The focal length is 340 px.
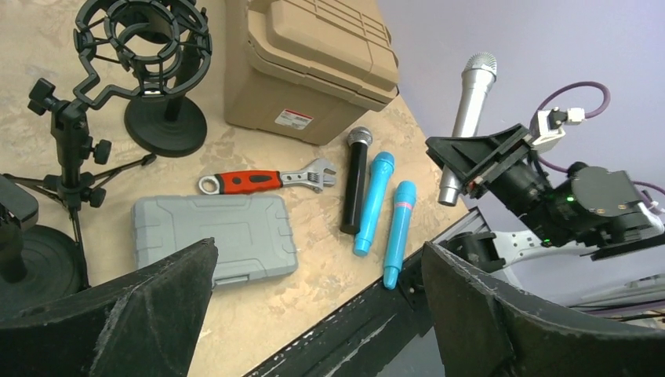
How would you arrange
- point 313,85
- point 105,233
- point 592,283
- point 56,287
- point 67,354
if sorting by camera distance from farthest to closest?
point 592,283 > point 313,85 > point 105,233 > point 56,287 > point 67,354

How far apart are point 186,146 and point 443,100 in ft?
2.11

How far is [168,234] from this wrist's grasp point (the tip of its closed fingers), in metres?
0.30

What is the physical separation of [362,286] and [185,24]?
0.46 metres

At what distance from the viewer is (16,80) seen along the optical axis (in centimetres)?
40.5

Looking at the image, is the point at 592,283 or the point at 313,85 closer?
the point at 313,85

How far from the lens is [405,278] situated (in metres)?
0.62

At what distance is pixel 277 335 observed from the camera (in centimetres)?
45.9

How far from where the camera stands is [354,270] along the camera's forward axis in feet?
1.91

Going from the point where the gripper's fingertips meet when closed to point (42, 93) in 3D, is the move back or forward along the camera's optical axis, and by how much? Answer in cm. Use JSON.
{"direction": "forward", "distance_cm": 8.7}

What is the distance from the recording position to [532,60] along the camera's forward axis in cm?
70.9

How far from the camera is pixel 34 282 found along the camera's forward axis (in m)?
0.33

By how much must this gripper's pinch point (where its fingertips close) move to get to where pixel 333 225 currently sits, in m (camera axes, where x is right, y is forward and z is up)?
(0.001, 0.447, -0.036)

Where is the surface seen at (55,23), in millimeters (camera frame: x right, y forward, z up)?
(-391, 461, 232)

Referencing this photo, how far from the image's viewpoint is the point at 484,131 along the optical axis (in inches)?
32.10

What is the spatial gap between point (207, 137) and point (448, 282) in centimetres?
49.1

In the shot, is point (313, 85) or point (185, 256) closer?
point (185, 256)

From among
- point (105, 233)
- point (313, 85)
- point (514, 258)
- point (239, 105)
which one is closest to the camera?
point (105, 233)

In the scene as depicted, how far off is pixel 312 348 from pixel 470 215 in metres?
0.56

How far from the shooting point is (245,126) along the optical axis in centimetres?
57.0

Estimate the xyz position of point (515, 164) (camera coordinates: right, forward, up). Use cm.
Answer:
(22.2, 41.8, 3.3)

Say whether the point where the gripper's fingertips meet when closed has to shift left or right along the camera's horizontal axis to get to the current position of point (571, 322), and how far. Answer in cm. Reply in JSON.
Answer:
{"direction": "right", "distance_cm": 5.4}

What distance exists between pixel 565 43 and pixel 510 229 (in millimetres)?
428

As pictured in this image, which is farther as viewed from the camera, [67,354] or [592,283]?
[592,283]

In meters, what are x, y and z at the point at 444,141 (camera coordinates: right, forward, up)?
(0.141, 0.446, 0.066)

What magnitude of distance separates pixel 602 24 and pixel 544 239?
0.48 meters

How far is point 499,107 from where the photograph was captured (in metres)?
0.78
